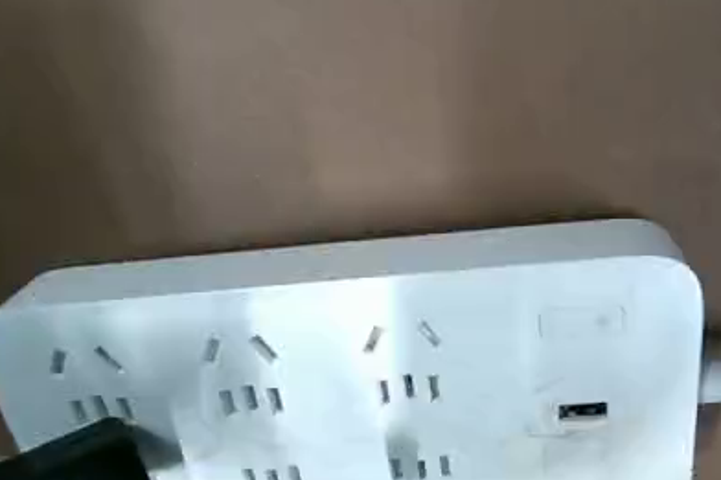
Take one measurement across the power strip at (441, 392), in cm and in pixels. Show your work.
Physical size ≈ 18.1 cm
Endpoints: (10, 426), (698, 373)
Size in the image = √((698 − 10)² + (426 − 373)²) = 690 px
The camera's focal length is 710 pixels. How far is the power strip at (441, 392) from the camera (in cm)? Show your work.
Depth = focal length × physical size ÷ size in the image = 710 × 18.1 ÷ 690 = 18.6 cm
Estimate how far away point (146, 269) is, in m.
0.187
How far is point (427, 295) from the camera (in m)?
0.169
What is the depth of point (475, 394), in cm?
18.1
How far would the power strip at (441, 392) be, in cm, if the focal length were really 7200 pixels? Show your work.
Depth = focal length × physical size ÷ size in the image = 7200 × 18.1 ÷ 690 = 188.9 cm
